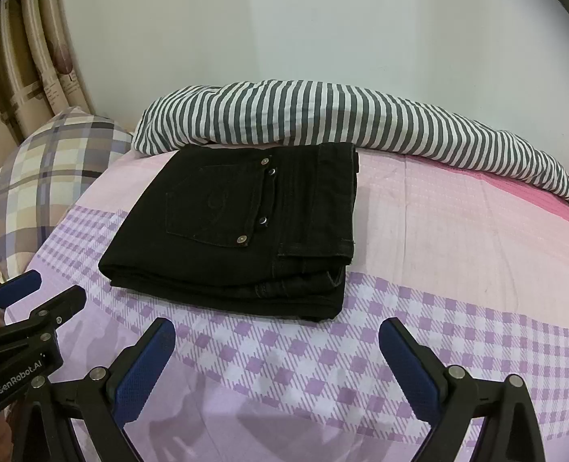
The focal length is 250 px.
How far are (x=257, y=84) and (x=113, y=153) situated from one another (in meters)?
0.391

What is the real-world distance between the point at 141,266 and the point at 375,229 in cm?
25.7

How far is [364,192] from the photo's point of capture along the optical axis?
324 millimetres

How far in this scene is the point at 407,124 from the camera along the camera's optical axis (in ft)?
1.104

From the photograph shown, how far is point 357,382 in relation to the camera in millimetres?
164

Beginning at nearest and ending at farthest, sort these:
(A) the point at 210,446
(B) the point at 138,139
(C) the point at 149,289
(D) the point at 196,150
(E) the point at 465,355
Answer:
(A) the point at 210,446 < (E) the point at 465,355 < (C) the point at 149,289 < (D) the point at 196,150 < (B) the point at 138,139

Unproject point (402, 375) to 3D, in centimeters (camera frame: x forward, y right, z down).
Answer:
(8.0, 4.8, 5.8)

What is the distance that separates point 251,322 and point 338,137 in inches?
12.23

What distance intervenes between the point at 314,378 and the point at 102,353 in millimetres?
215

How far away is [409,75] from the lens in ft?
1.319

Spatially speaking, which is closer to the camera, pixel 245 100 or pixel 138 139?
pixel 245 100

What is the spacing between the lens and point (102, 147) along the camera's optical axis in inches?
18.74

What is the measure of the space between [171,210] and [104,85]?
758mm

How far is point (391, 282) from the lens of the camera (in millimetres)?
225

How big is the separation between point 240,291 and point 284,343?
0.059 m

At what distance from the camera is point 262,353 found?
190 millimetres

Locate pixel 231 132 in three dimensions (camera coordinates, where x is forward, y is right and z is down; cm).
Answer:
(39.3, -8.9, -16.9)

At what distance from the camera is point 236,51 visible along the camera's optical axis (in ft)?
1.524

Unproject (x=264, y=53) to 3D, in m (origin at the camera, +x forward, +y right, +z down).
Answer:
(0.458, -0.042, -0.407)

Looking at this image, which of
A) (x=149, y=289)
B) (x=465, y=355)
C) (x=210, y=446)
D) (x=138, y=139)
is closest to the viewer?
(x=210, y=446)

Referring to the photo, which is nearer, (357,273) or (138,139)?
(357,273)

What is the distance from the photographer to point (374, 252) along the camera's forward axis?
0.254 metres

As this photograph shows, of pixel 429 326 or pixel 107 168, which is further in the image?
pixel 107 168
